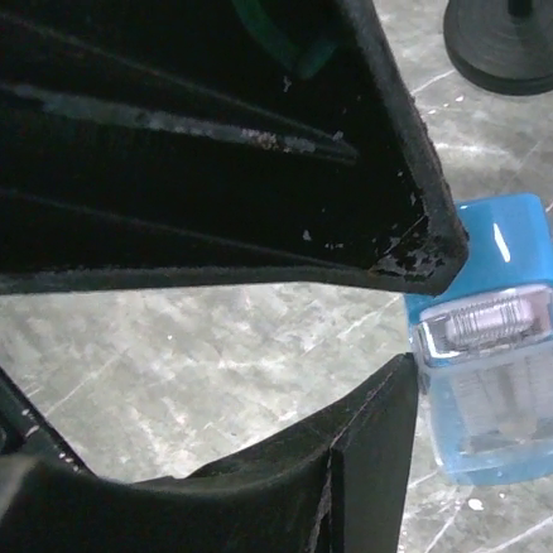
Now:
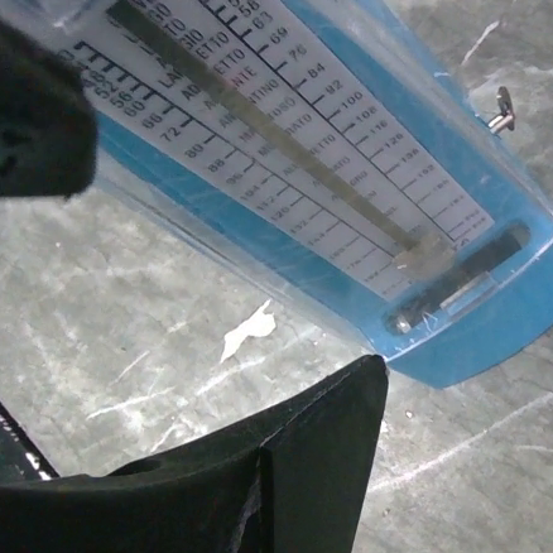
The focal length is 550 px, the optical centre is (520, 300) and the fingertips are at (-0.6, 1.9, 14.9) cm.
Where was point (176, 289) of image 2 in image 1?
[287, 383]
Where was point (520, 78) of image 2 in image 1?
out of view
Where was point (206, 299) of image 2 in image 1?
[317, 393]
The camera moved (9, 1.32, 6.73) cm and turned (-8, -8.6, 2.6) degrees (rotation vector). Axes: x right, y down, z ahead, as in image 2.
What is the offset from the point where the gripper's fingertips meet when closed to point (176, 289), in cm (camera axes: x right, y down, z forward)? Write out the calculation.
In image 1: (287, 383)
Lens distortion: small
Without the rotation = (287, 383) rotated by (8, 8.6, -2.6) degrees = (383, 311)
Disparity in x = 383 - 176 = 207 px
Pixels from centre = 383 - 520 = -137 px
Depth = (focal length · move right - pixels from centre · move ahead) / disparity = (550 · 9 - (-137) · 6.73) / 207 = (4950 - (-922.01)) / 207 = 5872.01 / 207 = 28.4 cm
Right of the camera ≈ -18.0 cm
Down from the camera ≈ -0.6 cm
Offset = (right, down, depth) - fingertips = (-18.0, -0.6, 28.4) - (-0.6, 1.9, 14.9) = (-17.4, -2.5, 13.5) cm
Would closing now pinch that exact spot? no
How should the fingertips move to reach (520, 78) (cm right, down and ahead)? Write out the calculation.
In image 1: out of view, so can't triangulate
Depth by eye ≈ 26.0 cm
Right of the camera = (x - centre x) · depth / focal length = (520 - 520) · 26.0 / 550 = 0.0 cm
Down from the camera = (y - centre y) · depth / focal length = (78 - 300) · 26.0 / 550 = -10.5 cm
Offset = (right, down, depth) - fingertips = (0.0, -10.5, 26.0) - (-0.6, 1.9, 14.9) = (0.6, -12.4, 11.1) cm
Would closing now pinch that exact spot? no
